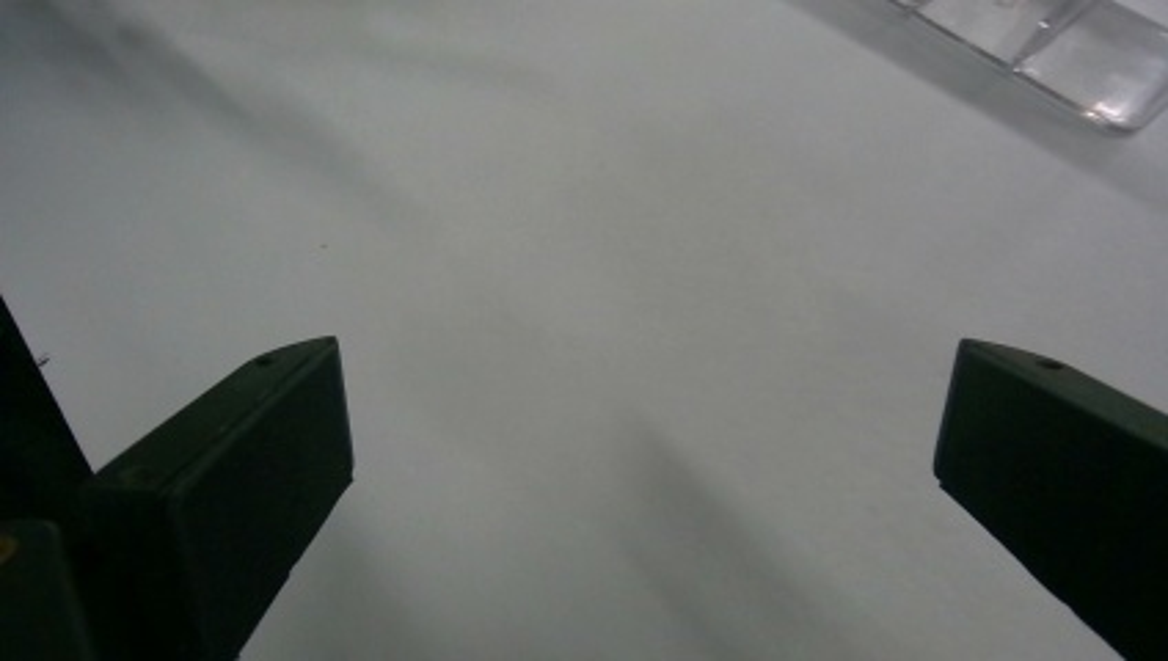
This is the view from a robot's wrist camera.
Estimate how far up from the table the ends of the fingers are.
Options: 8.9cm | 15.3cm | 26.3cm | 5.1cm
5.1cm
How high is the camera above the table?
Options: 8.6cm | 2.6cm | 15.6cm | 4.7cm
15.6cm
